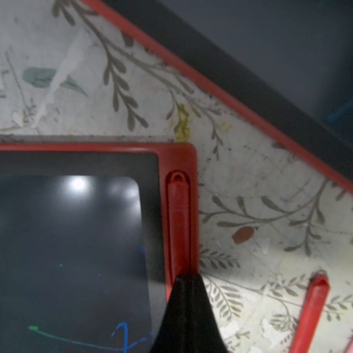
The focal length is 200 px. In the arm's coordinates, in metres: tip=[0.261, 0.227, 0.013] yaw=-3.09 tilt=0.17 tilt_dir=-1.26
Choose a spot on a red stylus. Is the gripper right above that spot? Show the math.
Red stylus: pixel (178, 226)
Spot straight below the gripper: (193, 282)
Offset right in the picture ≈ -0.006 m
Offset up in the picture ≈ 0.030 m
Picture right, in the arm's axes = (cos(yaw), sin(yaw)) = (cos(-3.09), sin(-3.09)) = (-0.999, -0.052)
Picture up, in the arm's axes = (-sin(yaw), cos(yaw)) = (0.052, -0.999)
Move = offset right × picture right + offset up × picture up = -0.006 × (-0.999, -0.052) + 0.030 × (0.052, -0.999) = (0.008, -0.030) m
Target = tip + move = (0.261, 0.227) + (0.008, -0.030) = (0.269, 0.197) m
Length of the move = √(0.008² + (-0.030)²) = 0.031 m
Lined up (within 0.02 m)? 0.031 ≥ 0.02, so no
